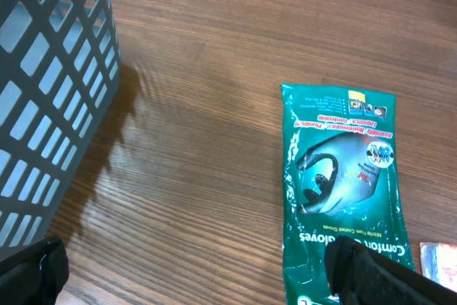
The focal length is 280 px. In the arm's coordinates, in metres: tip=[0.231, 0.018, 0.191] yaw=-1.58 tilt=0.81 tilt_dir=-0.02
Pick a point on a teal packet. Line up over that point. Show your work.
Teal packet: pixel (341, 183)
Spot straight below the gripper: (196, 253)
Gap right in the image ~ 0.156 m
Gap up in the image ~ 0.072 m
Image right, in the arm's axes = (cos(yaw), sin(yaw)) = (cos(-1.58), sin(-1.58)) = (-0.009, -1.000)
Image up, in the arm's axes = (-sin(yaw), cos(yaw)) = (1.000, -0.009)
Move = gap right * image right + gap up * image up = 0.156 * (-0.009, -1.000) + 0.072 * (1.000, -0.009) = (0.071, -0.157) m
Target = tip + move = (0.231, 0.018) + (0.071, -0.157) = (0.302, -0.139) m
Length of the move = sqrt(0.071**2 + (-0.157)**2) = 0.172 m
Lined up to begin with (within 0.02 m)? 0.172 >= 0.02, so no
